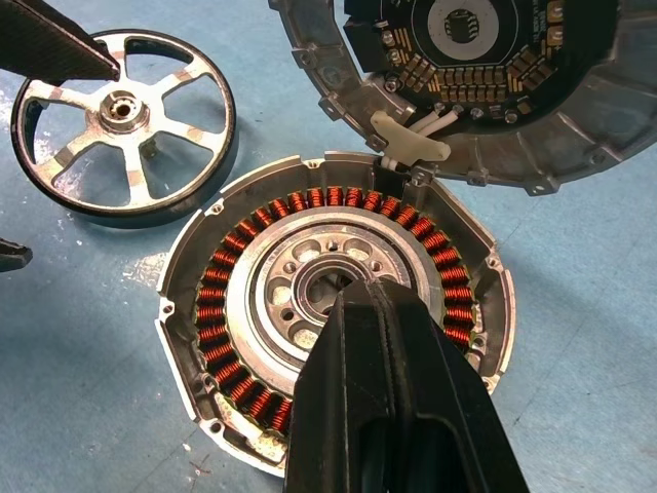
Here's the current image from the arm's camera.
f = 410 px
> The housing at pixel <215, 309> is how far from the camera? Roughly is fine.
About 12 cm.
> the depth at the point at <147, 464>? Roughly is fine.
About 12 cm.
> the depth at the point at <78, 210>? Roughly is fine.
About 15 cm.
